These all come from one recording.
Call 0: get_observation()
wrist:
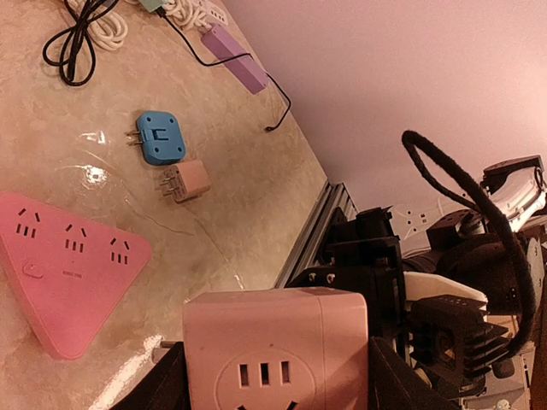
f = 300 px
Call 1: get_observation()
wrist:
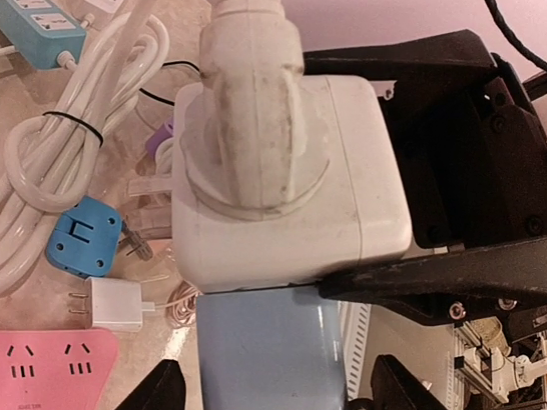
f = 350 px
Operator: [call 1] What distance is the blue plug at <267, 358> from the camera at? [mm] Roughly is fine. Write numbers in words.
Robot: Eighty-five millimetres
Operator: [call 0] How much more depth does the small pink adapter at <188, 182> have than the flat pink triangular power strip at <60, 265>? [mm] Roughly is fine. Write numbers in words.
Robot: One hundred fifty millimetres
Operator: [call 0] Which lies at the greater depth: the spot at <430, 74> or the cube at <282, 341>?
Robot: The spot at <430, 74>
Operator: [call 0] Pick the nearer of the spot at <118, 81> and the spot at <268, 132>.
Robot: The spot at <118, 81>
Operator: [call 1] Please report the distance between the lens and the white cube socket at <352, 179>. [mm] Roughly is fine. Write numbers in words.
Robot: Seventy-nine millimetres
